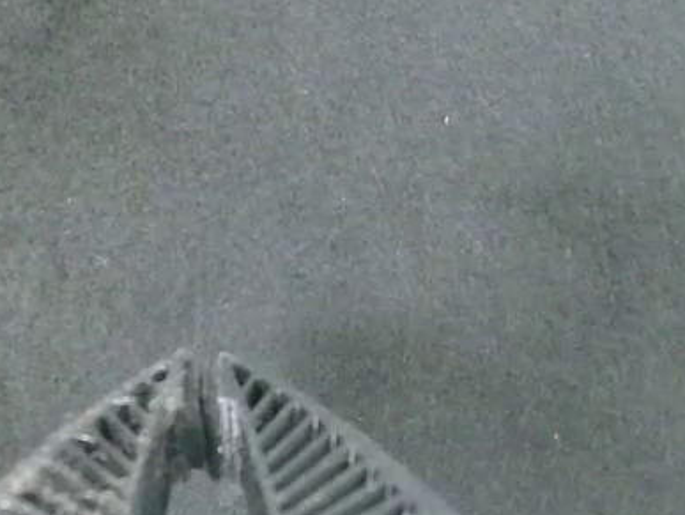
> Range to point 376,45 in cm?
Roughly 20.8 cm.
> Range to point 622,482 in cm?
Roughly 18.4 cm.
> Range to point 556,427 in cm?
Roughly 18.5 cm.
> Range to point 606,48 in cm?
Roughly 22.2 cm.
> Range to point 64,400 in cm?
Roughly 16.4 cm.
> Range to point 218,307 in cm?
Roughly 17.8 cm.
> Straight-line distance, point 376,45 to point 218,307 in cm?
Around 8.0 cm.
